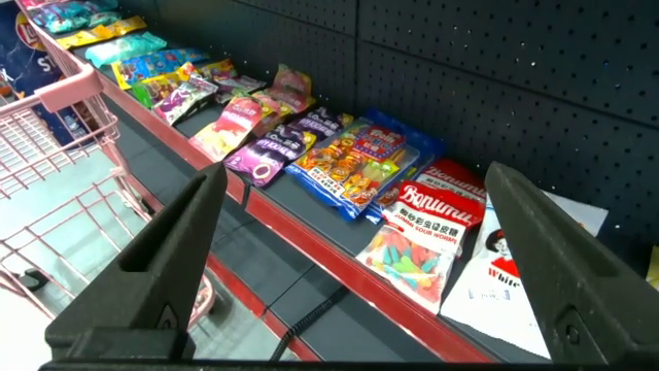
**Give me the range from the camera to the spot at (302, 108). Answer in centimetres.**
Approximately 76.2 centimetres.

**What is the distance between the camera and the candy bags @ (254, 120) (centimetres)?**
Approximately 68.4 centimetres.

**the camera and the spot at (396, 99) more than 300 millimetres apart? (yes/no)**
Yes

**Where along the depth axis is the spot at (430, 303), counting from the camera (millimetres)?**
Roughly 430 millimetres from the viewpoint.

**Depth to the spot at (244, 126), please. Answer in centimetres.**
Close to 68.0 centimetres.

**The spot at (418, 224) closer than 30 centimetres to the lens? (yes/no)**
No

